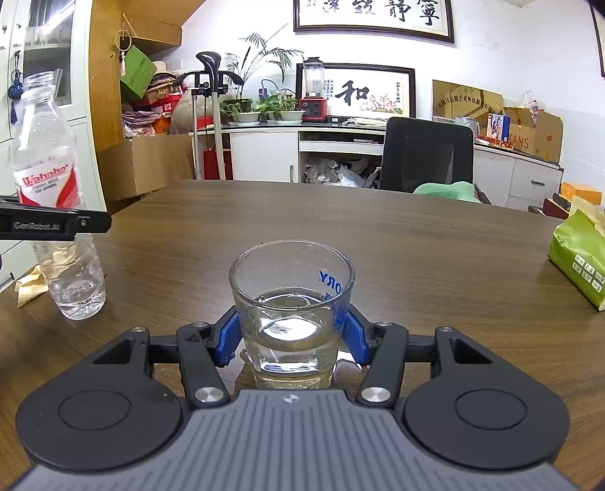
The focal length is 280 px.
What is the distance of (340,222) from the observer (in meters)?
0.410

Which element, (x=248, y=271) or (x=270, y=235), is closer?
(x=248, y=271)

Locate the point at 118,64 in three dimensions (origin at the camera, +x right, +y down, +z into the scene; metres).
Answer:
(-1.168, -1.219, 1.312)

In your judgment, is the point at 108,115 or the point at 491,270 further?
the point at 108,115

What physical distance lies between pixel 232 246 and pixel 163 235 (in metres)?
0.120

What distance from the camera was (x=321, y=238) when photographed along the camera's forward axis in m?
0.366

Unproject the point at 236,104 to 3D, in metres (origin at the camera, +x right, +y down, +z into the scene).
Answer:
(-0.362, -0.907, 1.605)

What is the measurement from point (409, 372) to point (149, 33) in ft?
7.971

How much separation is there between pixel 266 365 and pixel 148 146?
1.615 meters

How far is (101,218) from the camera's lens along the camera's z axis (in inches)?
7.01

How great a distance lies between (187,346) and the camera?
7.9cm

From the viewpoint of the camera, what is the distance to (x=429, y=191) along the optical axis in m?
1.112

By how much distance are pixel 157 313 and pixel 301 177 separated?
1.453 metres

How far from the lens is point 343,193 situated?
53.1 cm

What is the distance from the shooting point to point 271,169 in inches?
63.22

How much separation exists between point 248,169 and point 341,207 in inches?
50.72

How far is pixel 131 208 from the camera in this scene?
50.5 cm

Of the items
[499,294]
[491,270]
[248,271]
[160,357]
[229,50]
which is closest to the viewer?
[160,357]

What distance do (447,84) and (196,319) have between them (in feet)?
7.118

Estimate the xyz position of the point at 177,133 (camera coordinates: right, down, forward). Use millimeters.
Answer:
(-832, -816, 1788)

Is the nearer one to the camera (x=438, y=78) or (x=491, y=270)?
(x=491, y=270)

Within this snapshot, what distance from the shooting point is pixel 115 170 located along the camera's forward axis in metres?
1.338

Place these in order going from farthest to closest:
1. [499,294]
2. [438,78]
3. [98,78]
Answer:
[438,78], [98,78], [499,294]
